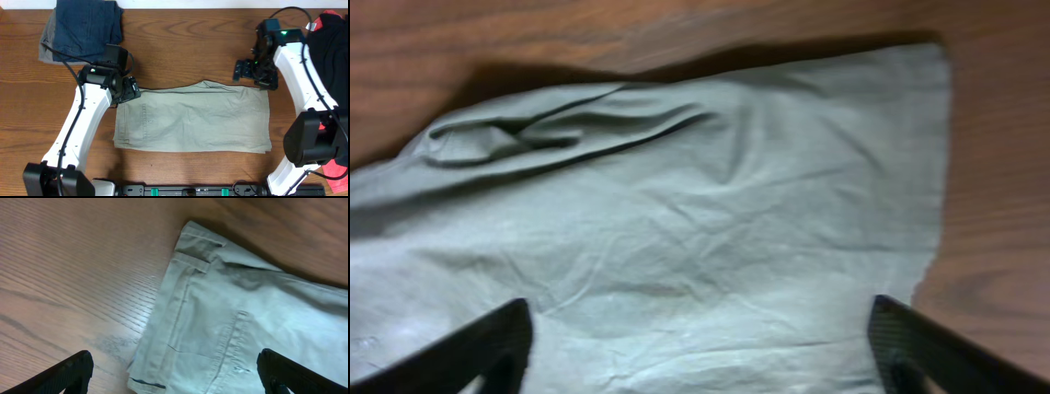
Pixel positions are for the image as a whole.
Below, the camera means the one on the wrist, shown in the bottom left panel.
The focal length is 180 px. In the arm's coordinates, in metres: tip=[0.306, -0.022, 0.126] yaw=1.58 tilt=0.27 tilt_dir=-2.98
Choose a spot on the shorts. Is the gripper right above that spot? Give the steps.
Shorts: pixel (244, 318)
Where the gripper would land: (178, 302)
Error right in the image ≈ 0.084 m
Error up in the image ≈ -0.017 m
Image right, in the arm's axes = (cos(yaw), sin(yaw)) = (cos(1.58), sin(1.58)) = (-0.009, 1.000)
Image up, in the arm's axes = (-sin(yaw), cos(yaw)) = (-1.000, -0.009)
Move = error right · image right + error up · image up = 0.084 · (-0.009, 1.000) + (-0.017) · (-1.000, -0.009) = (0.016, 0.084) m
Target = tip + move = (0.306, -0.022) + (0.016, 0.084) = (0.322, 0.062) m
Length of the move = √(0.016² + 0.084²) = 0.086 m
Lined up (within 0.02 m)? 0.086 ≥ 0.02, so no
